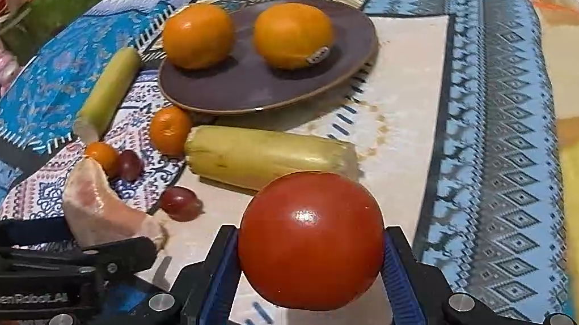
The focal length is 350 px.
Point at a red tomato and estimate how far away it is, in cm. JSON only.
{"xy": [312, 240], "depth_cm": 10.0}
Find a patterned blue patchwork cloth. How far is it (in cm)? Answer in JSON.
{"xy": [477, 59], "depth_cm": 24.8}
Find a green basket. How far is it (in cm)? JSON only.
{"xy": [46, 2], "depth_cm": 108.1}
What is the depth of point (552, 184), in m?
0.173
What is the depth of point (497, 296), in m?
0.143
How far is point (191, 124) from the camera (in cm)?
24.9
